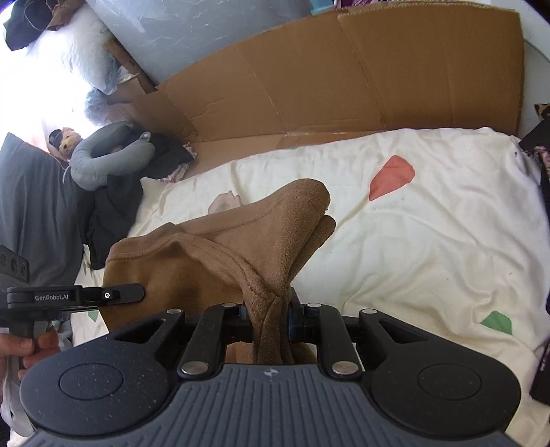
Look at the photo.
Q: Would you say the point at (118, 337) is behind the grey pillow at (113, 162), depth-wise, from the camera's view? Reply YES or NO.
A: NO.
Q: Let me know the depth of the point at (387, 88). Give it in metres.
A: Approx. 0.304 m.
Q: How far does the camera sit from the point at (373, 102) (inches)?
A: Approx. 13.6 in.
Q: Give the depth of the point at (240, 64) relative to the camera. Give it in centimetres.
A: Approx. 40.7 cm.
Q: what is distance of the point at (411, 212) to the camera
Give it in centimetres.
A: Approx. 27.1 cm.
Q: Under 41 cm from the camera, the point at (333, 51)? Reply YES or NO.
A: YES.
